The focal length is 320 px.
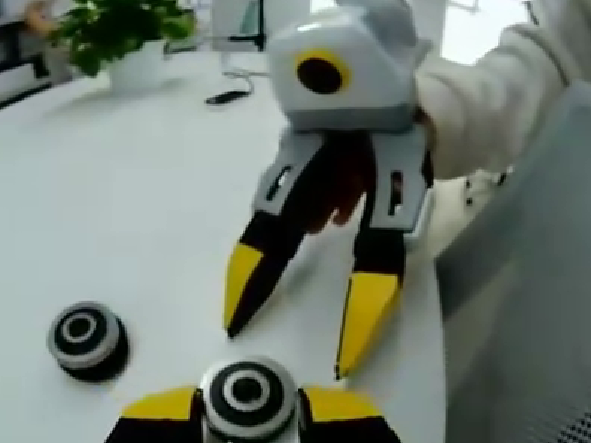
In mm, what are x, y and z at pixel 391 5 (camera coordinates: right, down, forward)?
(53, -108, 128)

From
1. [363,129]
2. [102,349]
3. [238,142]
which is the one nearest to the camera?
[102,349]

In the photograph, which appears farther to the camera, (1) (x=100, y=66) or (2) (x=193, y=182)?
(1) (x=100, y=66)

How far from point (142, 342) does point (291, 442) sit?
95 millimetres

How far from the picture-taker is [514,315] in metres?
0.166

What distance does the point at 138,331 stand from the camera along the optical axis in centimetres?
15.4

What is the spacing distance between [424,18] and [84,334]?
5759mm

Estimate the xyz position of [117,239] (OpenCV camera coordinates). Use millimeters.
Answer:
(-136, 12, 216)

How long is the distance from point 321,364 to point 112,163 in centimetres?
32.1

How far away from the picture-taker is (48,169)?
308 mm

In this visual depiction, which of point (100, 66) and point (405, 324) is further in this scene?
point (100, 66)

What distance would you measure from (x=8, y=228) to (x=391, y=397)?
33.5 centimetres

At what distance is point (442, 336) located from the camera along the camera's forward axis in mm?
177

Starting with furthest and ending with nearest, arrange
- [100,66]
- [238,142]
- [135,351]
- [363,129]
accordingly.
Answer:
[100,66] > [238,142] > [363,129] > [135,351]

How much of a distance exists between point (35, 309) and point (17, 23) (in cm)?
248.3

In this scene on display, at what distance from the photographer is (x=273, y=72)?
154 mm

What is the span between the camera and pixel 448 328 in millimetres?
211

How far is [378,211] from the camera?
151mm

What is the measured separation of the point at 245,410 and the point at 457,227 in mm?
1827

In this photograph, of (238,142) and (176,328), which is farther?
(238,142)

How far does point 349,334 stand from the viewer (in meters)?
0.132

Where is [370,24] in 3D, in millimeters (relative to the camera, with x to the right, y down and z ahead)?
(41, -97, 133)

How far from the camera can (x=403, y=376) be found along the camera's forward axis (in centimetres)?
15.2
